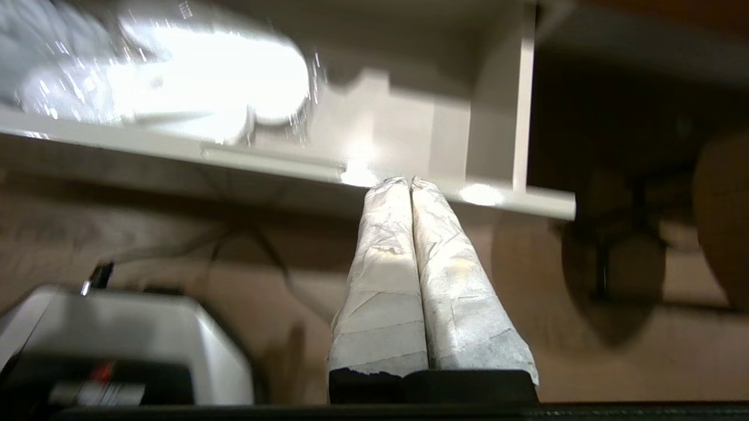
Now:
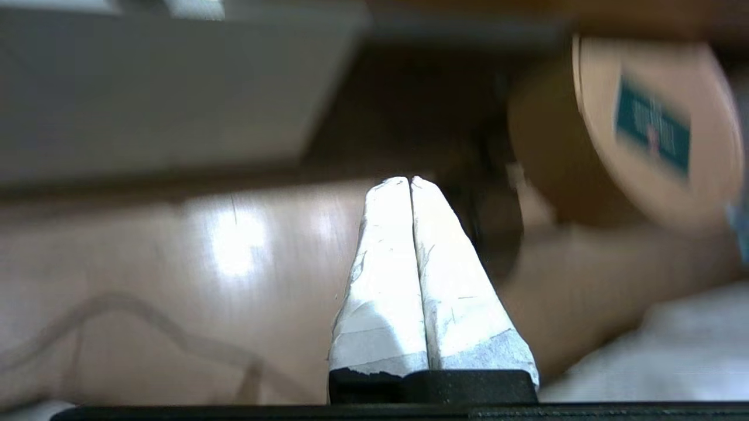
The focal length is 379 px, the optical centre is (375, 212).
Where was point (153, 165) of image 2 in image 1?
hidden
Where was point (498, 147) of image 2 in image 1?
[660, 195]
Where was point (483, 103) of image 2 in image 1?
[657, 142]
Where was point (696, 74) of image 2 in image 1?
out of view
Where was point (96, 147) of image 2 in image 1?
hidden
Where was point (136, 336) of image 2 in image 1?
[256, 267]
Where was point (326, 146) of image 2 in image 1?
hidden
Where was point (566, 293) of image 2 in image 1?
[694, 386]
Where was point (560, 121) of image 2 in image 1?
out of view
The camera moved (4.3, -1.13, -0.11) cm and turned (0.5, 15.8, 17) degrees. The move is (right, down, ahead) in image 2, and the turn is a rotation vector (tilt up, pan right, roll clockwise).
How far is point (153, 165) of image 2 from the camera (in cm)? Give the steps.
In image 1: hidden, so can't triangulate
Estimated depth ≈ 76.6 cm
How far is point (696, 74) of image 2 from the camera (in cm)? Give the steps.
In image 1: out of view, so can't triangulate
Estimated depth ≈ 73.6 cm
